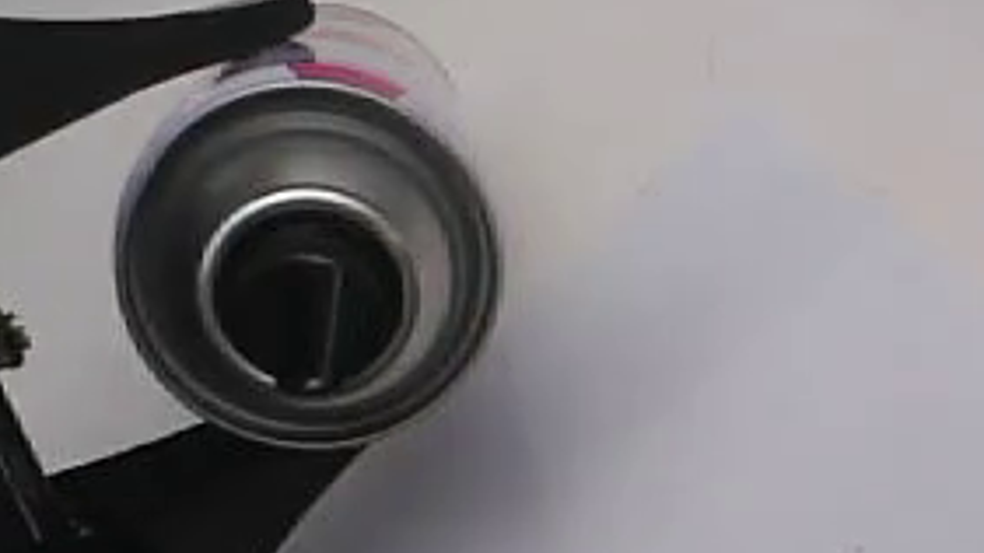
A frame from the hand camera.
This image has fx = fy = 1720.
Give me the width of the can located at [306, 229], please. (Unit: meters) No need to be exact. 0.06
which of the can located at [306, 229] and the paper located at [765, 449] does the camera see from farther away paper
